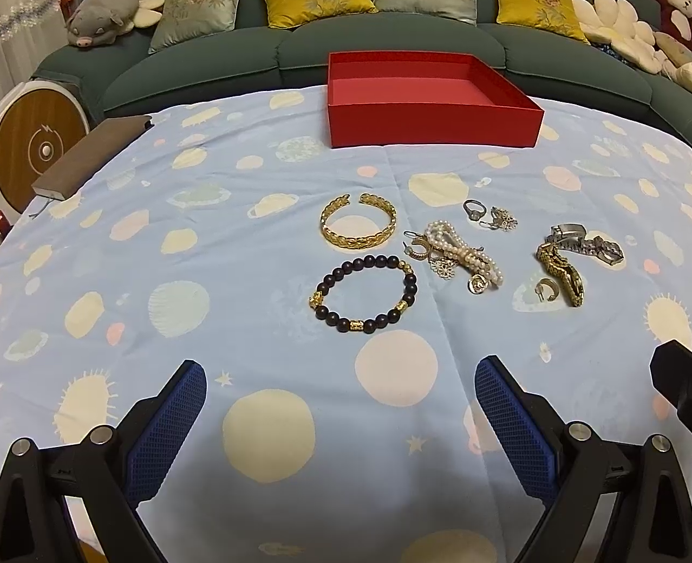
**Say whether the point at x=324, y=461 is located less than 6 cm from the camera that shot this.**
no

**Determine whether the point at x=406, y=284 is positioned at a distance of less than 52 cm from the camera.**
yes

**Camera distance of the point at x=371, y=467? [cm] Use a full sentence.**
From the look of it, the point at x=371, y=467 is 14.9 cm from the camera.

